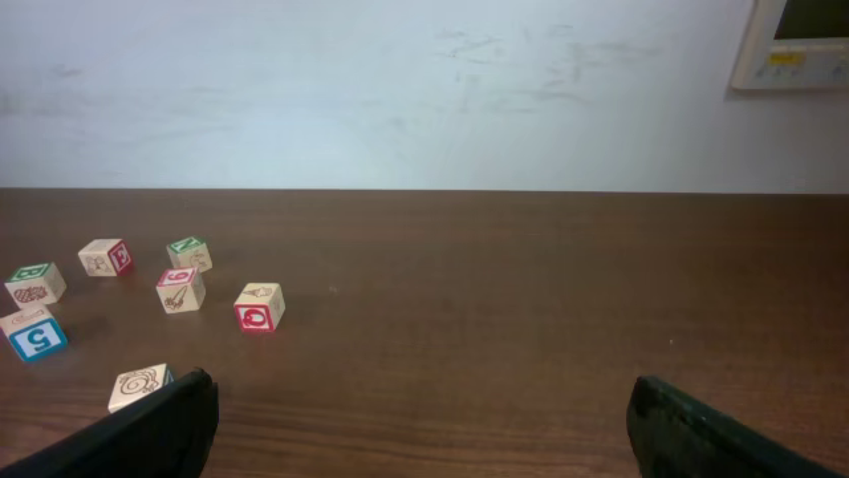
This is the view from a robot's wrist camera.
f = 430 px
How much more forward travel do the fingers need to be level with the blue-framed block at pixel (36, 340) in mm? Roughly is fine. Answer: The blue-framed block at pixel (36, 340): 206mm.
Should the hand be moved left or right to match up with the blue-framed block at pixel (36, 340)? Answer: Confirmed: left.
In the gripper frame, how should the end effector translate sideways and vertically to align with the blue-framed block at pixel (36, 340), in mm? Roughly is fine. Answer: Move 313mm left and 148mm down.
